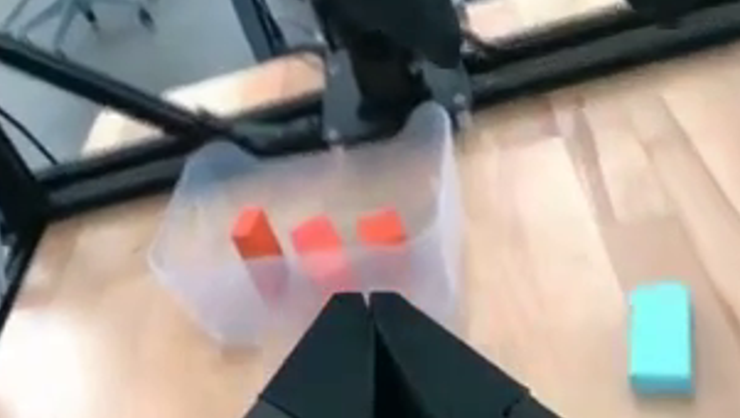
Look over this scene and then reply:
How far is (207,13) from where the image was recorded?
2917 millimetres

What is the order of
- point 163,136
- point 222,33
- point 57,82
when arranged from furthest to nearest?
point 222,33
point 163,136
point 57,82

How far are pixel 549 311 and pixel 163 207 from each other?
36.3cm

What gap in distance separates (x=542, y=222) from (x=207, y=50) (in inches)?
90.73

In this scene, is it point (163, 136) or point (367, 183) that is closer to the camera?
point (367, 183)

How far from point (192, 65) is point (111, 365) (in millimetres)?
2193

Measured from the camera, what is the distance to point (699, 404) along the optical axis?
419 mm

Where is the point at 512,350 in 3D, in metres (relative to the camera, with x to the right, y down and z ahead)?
(0.082, 0.083, 0.476)

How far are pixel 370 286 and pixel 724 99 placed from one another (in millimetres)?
304

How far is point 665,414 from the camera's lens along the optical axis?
420mm

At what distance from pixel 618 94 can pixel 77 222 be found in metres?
0.484

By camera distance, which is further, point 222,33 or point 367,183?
point 222,33

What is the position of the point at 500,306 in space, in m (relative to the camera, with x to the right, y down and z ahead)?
(0.079, 0.060, 0.503)

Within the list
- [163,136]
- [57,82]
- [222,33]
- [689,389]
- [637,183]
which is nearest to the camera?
[689,389]

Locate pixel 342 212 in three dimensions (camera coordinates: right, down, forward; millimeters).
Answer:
(-22, 2, 591)

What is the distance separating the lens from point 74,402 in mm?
543

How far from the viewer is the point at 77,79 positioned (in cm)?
63.7

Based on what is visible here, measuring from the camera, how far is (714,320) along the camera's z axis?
0.453 metres

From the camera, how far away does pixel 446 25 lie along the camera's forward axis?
0.174 meters

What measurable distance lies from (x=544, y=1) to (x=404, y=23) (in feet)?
2.025

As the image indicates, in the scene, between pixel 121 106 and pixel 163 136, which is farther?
pixel 163 136

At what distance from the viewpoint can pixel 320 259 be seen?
0.468 metres

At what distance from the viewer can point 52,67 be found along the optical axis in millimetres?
631
